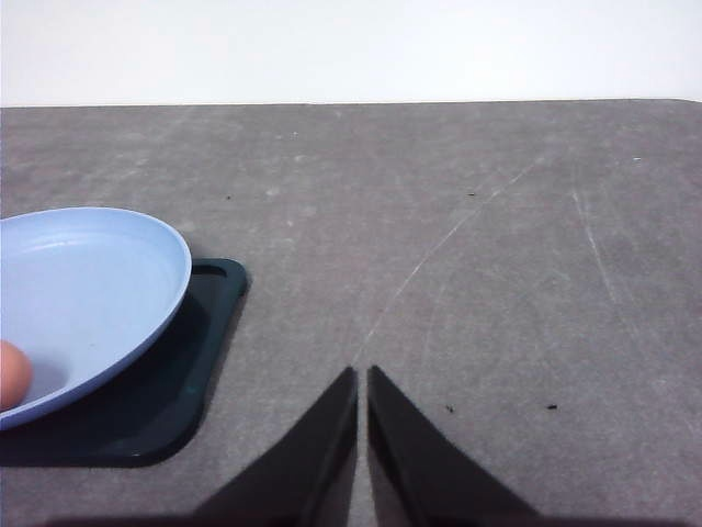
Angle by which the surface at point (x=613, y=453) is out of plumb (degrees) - 90 degrees
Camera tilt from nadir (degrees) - 56 degrees
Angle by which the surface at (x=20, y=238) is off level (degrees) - 44 degrees
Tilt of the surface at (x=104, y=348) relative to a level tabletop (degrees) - 3 degrees
